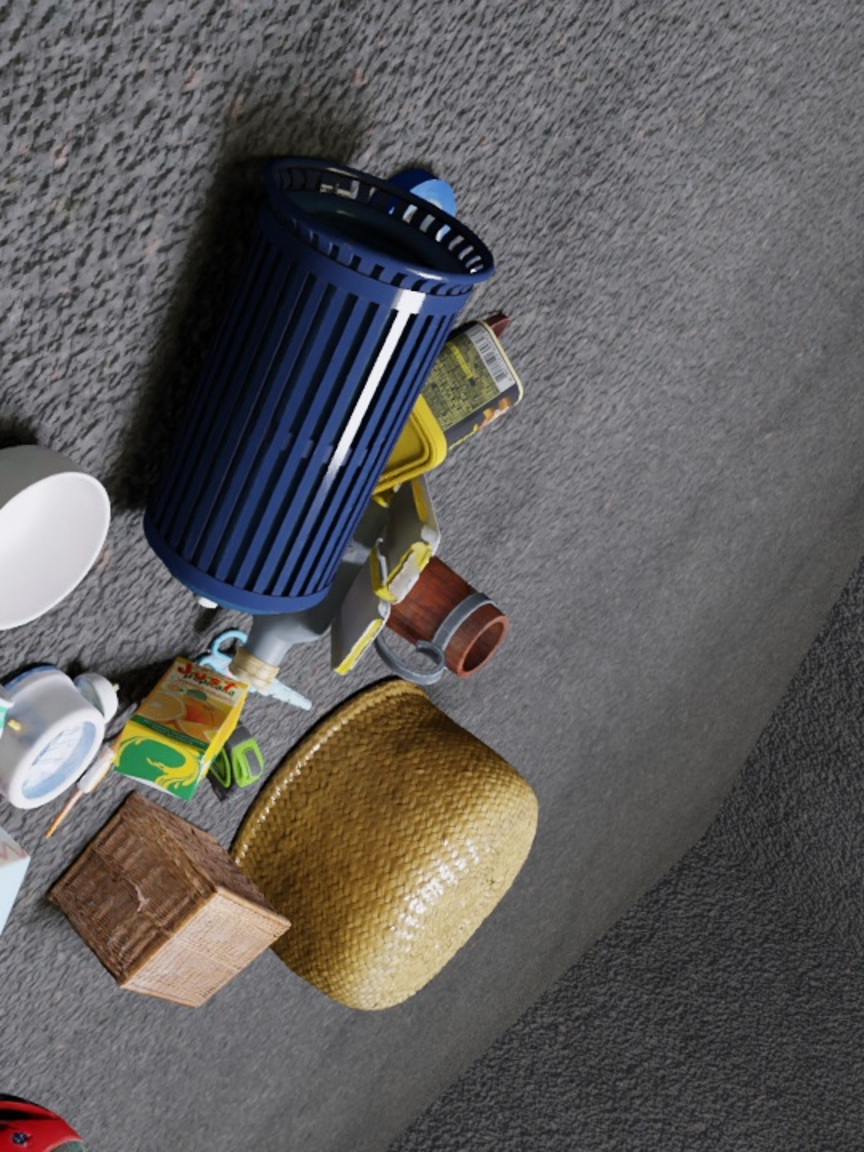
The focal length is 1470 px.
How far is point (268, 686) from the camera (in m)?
1.162
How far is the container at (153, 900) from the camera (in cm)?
122.7
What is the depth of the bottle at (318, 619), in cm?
107.3
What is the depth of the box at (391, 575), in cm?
108.5
